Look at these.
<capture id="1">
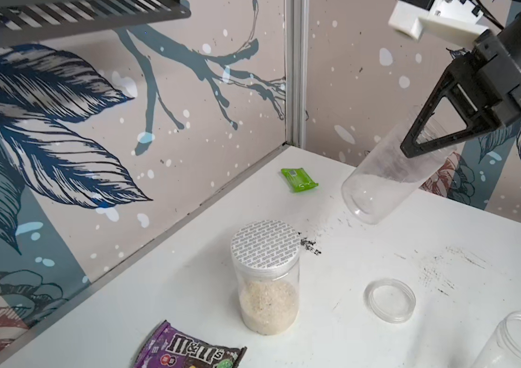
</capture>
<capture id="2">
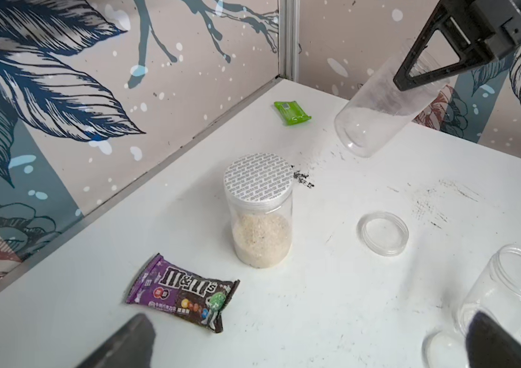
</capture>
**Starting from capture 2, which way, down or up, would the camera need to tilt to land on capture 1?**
up

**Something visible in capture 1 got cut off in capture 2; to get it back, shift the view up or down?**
up

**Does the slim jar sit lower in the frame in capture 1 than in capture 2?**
yes

